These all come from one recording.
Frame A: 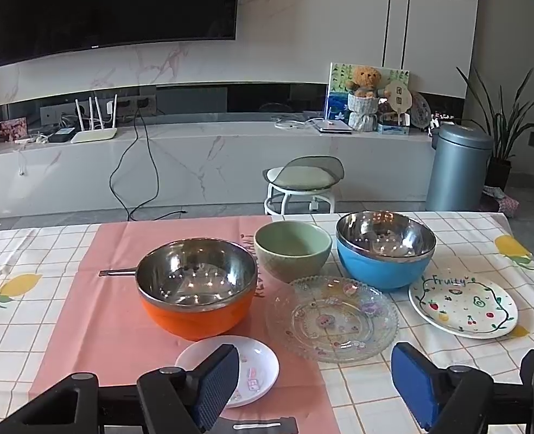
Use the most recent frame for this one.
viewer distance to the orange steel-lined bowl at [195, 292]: 1.4 feet
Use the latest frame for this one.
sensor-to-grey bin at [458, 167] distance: 5.0 feet
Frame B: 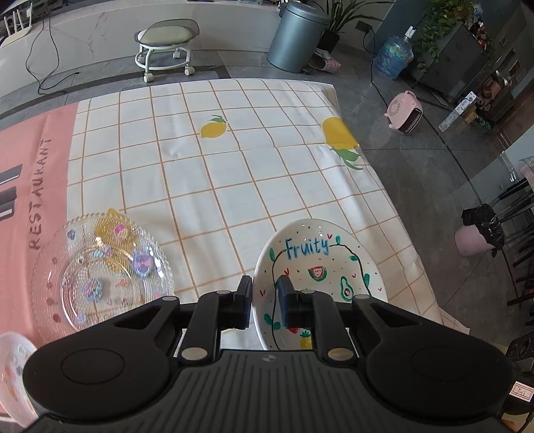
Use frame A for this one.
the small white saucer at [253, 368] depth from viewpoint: 1.2 feet
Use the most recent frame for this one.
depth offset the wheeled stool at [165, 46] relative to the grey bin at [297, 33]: -0.7 feet
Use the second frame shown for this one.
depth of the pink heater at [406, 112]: 3.8 feet
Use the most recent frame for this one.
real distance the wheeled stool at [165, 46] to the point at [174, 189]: 3.2 feet
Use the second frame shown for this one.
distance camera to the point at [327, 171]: 1.1 feet
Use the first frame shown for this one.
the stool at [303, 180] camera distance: 4.6 feet
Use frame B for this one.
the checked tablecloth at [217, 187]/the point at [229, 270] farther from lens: the checked tablecloth at [217, 187]
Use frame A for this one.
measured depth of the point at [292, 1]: 5.3 feet
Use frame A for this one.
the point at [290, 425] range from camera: 1.0 feet
